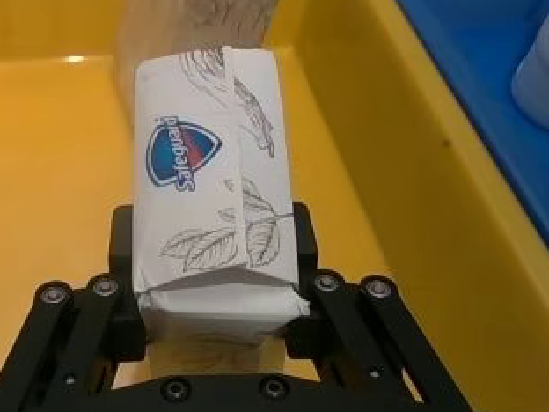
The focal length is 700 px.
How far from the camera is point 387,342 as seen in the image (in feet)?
0.505

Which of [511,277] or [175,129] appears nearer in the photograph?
[175,129]

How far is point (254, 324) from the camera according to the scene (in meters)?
0.156

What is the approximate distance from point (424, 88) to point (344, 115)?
0.214 feet

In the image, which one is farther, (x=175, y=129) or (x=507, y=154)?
(x=507, y=154)

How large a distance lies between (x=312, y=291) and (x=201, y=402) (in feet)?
0.148

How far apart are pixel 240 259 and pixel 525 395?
115 mm

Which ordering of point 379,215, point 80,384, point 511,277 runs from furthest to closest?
1. point 379,215
2. point 511,277
3. point 80,384

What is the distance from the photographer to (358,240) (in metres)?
0.297

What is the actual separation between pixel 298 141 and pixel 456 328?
0.387 feet

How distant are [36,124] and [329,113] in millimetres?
137

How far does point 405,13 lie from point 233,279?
0.581 feet

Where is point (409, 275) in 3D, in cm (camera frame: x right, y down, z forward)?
(5.1, 2.6, 27.6)

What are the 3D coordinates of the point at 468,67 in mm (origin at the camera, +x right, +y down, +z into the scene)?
(72, -52, 267)

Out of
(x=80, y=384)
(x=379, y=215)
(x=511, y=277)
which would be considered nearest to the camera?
(x=80, y=384)

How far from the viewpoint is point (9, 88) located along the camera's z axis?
31.0cm

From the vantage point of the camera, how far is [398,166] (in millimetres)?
277

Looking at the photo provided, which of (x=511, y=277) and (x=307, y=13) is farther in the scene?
(x=307, y=13)

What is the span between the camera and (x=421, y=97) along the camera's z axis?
0.257 metres

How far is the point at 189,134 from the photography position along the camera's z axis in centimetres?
15.6

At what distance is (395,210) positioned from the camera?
281 millimetres

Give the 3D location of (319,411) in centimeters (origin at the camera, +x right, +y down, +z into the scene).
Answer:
(0.7, 3.6, 12.6)

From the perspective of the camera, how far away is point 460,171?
23.8 centimetres
